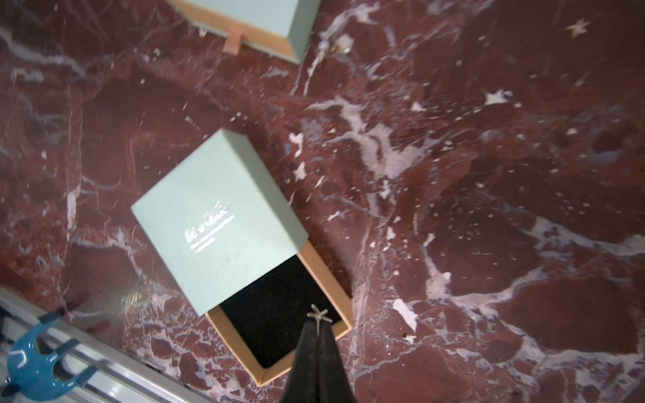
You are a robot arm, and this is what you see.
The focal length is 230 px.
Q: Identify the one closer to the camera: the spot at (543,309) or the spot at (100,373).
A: the spot at (543,309)
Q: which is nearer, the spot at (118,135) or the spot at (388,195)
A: the spot at (388,195)
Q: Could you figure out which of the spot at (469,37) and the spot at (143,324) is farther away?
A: the spot at (143,324)
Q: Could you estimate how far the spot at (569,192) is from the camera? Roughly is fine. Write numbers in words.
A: fifteen centimetres
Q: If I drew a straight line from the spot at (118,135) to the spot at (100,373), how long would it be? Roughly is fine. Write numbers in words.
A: twenty-three centimetres
